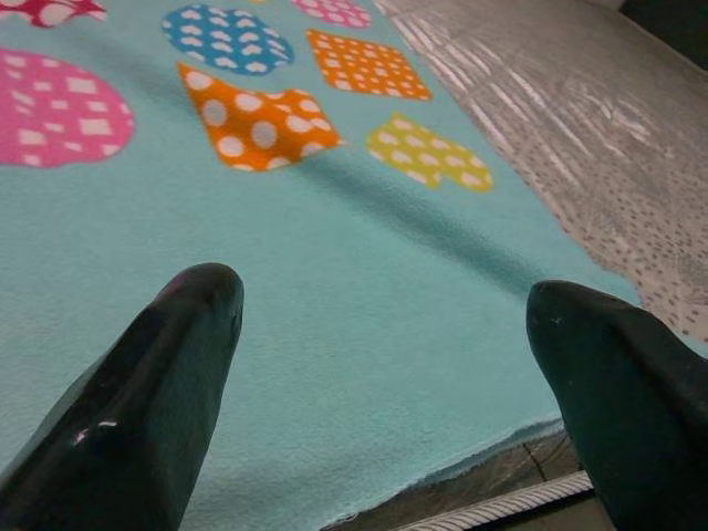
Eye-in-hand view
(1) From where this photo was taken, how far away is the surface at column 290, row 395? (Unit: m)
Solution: 0.215 meters
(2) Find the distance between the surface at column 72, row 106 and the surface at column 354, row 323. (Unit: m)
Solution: 0.244 meters
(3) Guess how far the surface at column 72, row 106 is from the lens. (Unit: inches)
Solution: 12.0 inches
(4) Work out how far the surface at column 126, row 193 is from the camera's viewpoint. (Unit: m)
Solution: 0.268 meters
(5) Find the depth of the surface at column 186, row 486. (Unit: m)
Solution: 0.073 meters
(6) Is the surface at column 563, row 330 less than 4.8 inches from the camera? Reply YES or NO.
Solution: YES
